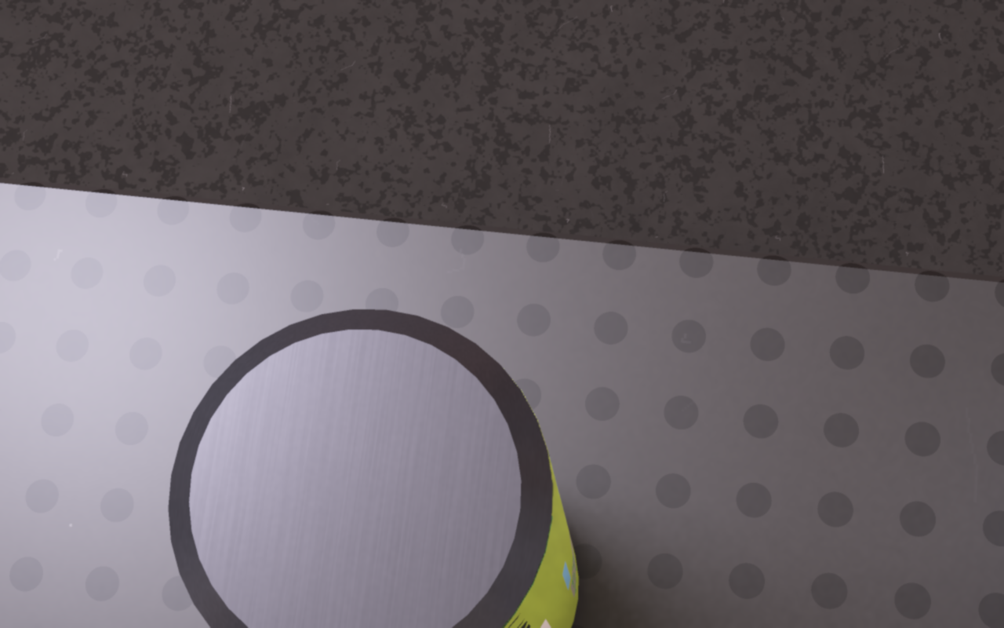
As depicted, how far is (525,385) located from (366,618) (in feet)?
0.485

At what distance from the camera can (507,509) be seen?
0.211 metres

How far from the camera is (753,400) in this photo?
1.141 ft

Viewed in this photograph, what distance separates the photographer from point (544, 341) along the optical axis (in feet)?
1.164

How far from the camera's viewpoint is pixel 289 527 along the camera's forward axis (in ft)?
0.696

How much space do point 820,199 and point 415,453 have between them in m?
0.850

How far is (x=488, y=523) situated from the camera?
0.690 feet

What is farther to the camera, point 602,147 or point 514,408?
point 602,147

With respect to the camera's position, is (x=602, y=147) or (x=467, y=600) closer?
(x=467, y=600)

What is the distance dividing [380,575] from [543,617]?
51mm

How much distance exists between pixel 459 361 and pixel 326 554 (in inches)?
1.24

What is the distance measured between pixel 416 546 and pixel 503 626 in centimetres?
1.6

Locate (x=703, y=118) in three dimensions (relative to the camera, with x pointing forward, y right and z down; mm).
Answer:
(1050, 133, -130)

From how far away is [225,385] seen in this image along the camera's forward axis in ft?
0.721

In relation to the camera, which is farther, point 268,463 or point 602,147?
point 602,147

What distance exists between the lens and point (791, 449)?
34.4cm

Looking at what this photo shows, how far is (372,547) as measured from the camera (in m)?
0.211

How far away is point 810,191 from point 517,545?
0.852 m

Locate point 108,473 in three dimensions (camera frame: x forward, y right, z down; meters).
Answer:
(0.354, -0.088, 0.036)

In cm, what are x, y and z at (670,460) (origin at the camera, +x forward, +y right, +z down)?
(34.6, 3.7, 3.2)

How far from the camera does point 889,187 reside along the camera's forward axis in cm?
102.8
